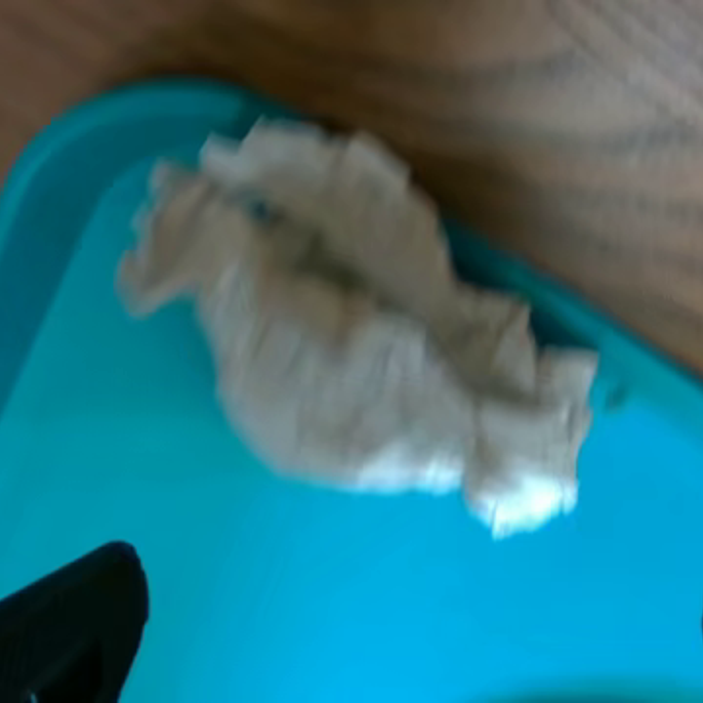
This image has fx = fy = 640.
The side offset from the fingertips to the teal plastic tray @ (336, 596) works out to 3.0 cm to the left.
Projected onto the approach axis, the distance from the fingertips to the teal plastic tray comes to 8.3 cm.
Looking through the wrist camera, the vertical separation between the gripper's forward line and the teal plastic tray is 9.4 cm down.
